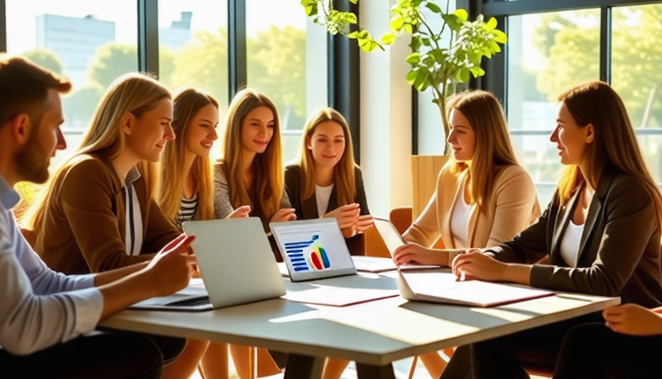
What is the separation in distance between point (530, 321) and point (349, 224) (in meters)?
1.42

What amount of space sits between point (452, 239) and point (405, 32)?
1964mm

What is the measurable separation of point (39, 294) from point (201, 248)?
47 cm

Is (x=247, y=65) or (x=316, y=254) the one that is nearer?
(x=316, y=254)

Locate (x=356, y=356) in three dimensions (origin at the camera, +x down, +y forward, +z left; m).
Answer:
(0.30, 1.83, -0.05)

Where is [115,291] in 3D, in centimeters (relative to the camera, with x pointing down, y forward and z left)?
(22, 224, 47)

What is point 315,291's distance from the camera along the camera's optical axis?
2638 millimetres

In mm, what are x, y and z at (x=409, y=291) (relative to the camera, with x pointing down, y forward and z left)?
(246, 2437, -189)

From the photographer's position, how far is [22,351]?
2.11m

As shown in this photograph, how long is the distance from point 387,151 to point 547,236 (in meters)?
2.57

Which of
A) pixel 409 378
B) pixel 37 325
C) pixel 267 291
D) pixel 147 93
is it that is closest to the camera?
pixel 37 325

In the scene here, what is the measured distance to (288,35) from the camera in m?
5.64

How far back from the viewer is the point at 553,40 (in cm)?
524

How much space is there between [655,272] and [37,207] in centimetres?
183

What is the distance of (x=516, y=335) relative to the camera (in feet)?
9.63

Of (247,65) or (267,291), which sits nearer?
(267,291)

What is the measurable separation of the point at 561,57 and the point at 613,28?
33 centimetres

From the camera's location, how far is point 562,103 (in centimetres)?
306

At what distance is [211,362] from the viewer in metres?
3.42

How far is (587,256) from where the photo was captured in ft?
9.43

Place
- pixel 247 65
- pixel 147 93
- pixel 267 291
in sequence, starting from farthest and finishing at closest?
pixel 247 65 → pixel 147 93 → pixel 267 291

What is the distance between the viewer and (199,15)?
516 cm
